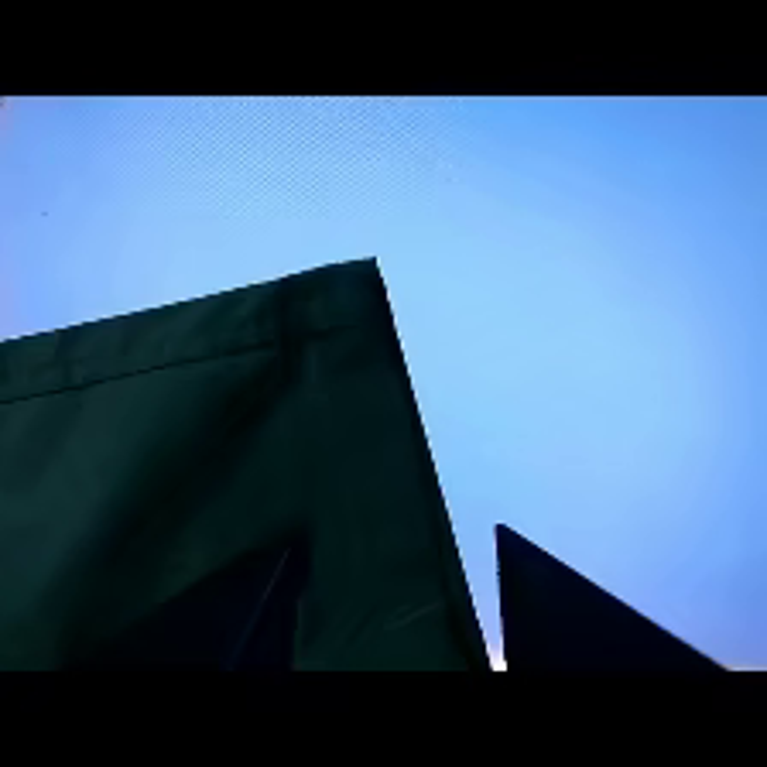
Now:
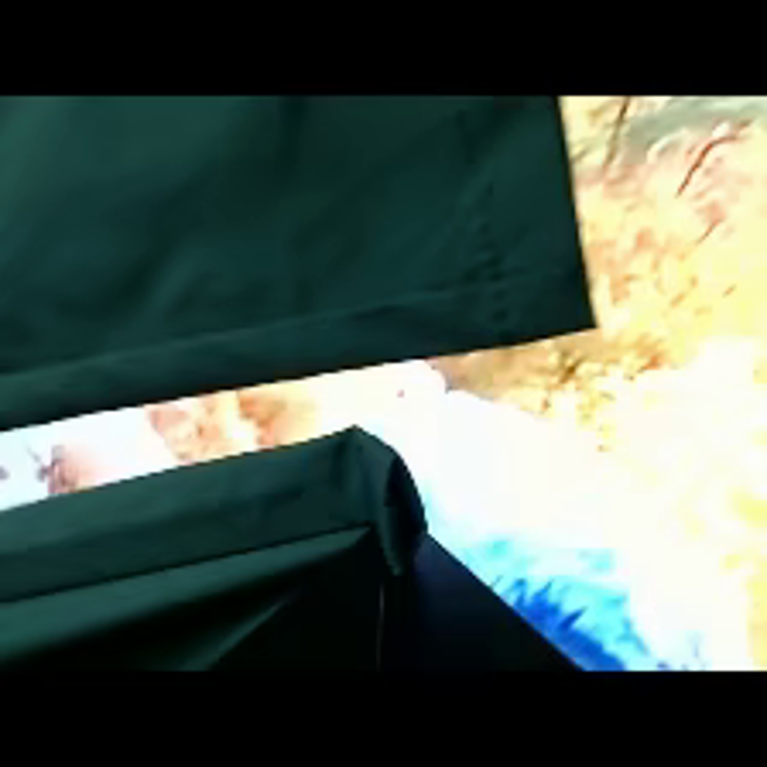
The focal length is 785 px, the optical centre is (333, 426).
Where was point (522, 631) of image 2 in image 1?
on the gripper
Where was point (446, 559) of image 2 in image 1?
on the gripper
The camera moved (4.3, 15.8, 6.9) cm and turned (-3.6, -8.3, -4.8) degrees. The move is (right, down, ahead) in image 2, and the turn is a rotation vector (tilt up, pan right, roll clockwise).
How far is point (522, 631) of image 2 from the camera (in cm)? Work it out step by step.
Match in image 1: it moves with the camera, so can't triangulate
Depth: about 11.4 cm
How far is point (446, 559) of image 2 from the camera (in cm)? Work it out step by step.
Match in image 1: it moves with the camera, so can't triangulate
Depth: about 14.2 cm
